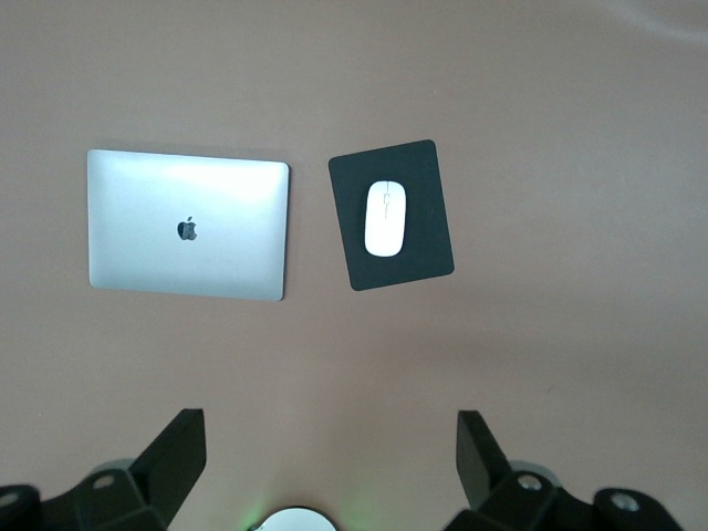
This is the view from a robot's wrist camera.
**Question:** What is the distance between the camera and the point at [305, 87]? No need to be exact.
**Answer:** The depth is 0.63 m.

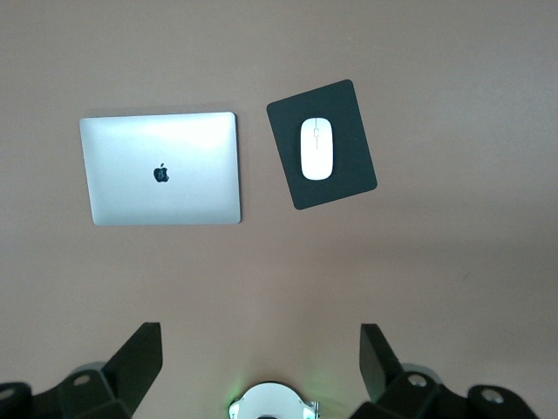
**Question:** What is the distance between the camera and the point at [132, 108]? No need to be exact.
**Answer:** The depth is 0.64 m.

